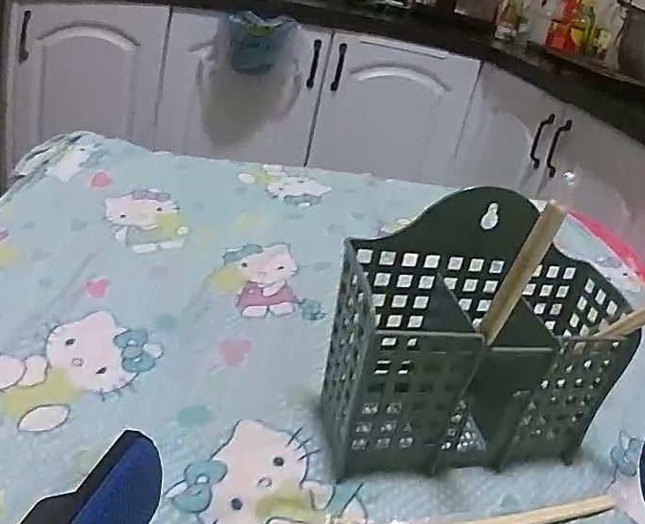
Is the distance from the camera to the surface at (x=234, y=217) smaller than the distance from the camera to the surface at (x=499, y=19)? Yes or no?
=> yes
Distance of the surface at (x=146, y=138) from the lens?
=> 147.0 cm
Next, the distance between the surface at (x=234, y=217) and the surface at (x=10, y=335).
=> 28.3 cm
